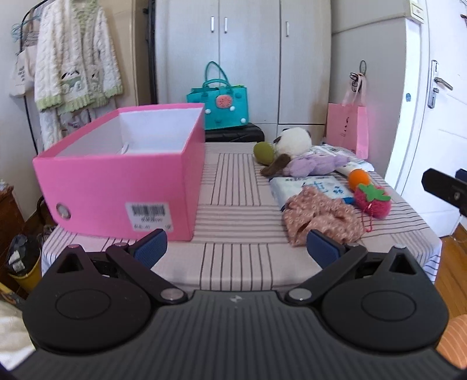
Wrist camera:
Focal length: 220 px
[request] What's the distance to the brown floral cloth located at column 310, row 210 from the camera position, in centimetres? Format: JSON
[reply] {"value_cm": 25.6}
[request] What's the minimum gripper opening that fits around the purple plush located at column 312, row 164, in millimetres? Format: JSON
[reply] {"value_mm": 38}
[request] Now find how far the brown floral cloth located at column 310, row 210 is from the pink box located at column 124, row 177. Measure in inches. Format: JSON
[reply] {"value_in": 8.4}
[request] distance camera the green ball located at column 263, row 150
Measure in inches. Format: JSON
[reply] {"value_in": 16.8}
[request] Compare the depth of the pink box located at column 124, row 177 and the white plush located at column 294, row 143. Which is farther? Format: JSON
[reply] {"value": "white plush"}
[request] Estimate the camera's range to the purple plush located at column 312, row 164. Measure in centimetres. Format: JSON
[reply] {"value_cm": 35.5}
